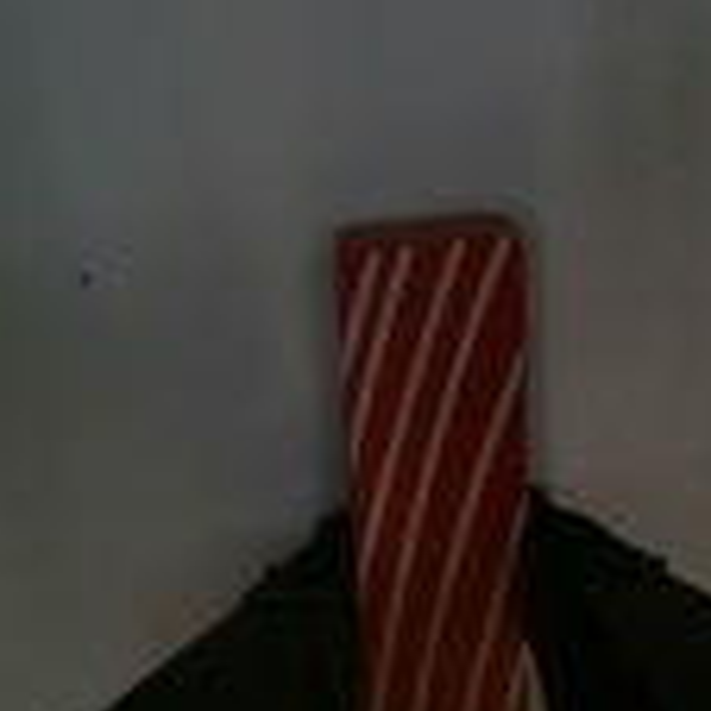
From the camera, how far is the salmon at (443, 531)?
127 mm
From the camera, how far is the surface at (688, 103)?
130 mm
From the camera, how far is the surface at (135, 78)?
127 mm
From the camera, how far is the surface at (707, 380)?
140 mm
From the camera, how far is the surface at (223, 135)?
129 mm
